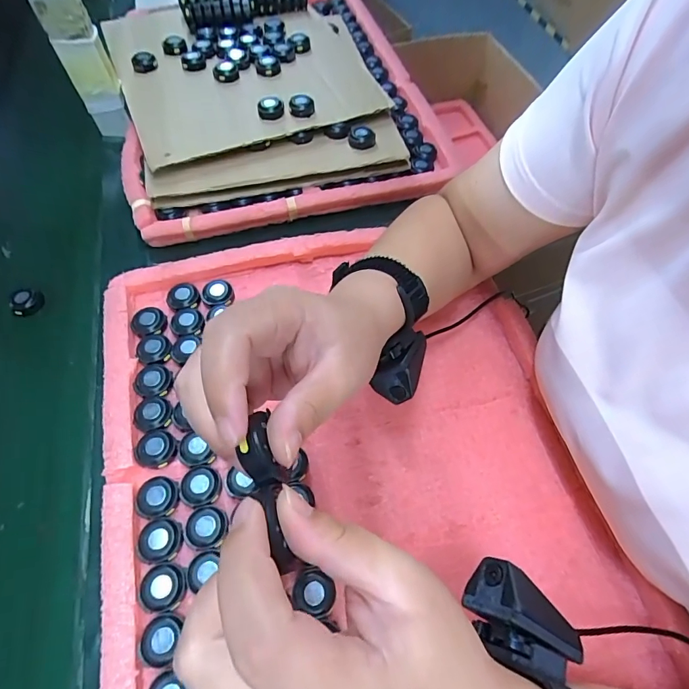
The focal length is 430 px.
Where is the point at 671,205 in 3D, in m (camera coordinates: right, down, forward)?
(0.172, -0.073, 0.224)

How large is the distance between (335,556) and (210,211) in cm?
42.9

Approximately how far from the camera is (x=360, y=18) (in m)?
0.70

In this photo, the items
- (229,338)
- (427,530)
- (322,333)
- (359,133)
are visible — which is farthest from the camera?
(359,133)

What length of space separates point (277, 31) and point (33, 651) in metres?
0.78

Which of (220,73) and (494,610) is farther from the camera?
(220,73)

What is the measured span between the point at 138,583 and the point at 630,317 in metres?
0.36

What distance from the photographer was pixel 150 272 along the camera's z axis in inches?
16.59

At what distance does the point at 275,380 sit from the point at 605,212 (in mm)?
225

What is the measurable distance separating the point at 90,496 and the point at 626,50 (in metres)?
0.47

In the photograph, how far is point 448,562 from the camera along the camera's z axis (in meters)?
0.31

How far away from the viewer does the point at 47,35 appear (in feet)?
1.46

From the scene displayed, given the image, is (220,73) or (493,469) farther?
(220,73)

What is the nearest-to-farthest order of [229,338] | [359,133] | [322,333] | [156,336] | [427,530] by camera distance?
[229,338] → [322,333] → [427,530] → [156,336] → [359,133]

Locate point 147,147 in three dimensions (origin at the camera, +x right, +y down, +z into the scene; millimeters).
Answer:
(-210, -210, 455)

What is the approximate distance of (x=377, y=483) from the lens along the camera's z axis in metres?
0.34

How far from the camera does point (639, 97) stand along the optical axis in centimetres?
21.6

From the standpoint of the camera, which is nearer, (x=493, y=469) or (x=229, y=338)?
(x=229, y=338)

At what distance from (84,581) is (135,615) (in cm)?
7.5

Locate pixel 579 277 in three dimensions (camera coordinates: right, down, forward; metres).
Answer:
(0.160, -0.046, 0.290)

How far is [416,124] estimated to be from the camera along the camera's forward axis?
560mm

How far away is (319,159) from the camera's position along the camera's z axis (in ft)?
1.62

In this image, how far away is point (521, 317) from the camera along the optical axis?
1.333ft
